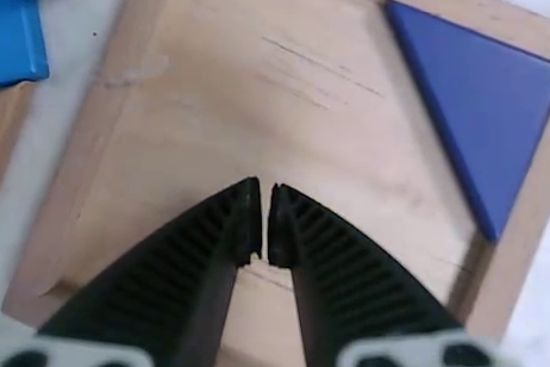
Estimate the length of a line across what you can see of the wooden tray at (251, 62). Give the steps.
Actual span ≈ 12.1 cm
Edge pixels: (88, 93), (529, 264)
Span in pixels = √((529 - 88)² + (264 - 93)²) = 473 px
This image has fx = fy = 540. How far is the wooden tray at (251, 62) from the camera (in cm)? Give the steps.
Depth = focal length · actual span / span in pixels = 540 · 12.1 / 473 = 13.8 cm
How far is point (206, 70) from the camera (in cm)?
14.1
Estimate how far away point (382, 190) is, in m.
0.140
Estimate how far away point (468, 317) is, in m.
0.135
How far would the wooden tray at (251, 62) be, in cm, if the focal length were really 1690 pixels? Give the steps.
Depth = focal length · actual span / span in pixels = 1690 · 12.1 / 473 = 43.2 cm
